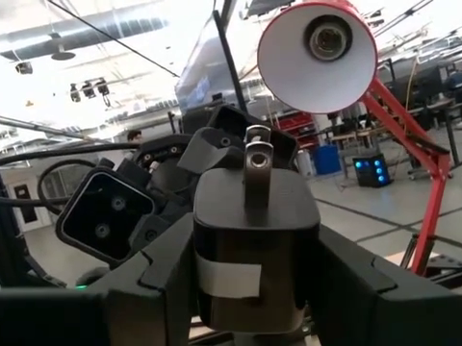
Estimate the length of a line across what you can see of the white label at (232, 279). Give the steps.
Actual size ≈ 1.6 cm
Edges: (197, 272), (259, 285)
Size in the image = sqrt((259 - 197)^2 + (285 - 272)^2) = 63 px
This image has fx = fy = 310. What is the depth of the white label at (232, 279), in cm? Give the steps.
Depth = focal length * actual size / size in the image = 310 * 1.6 / 63 = 7.9 cm
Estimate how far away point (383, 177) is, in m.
4.774
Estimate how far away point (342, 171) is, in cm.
557.6
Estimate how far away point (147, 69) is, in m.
4.518
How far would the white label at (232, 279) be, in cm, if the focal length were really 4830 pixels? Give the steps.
Depth = focal length * actual size / size in the image = 4830 * 1.6 / 63 = 122.7 cm
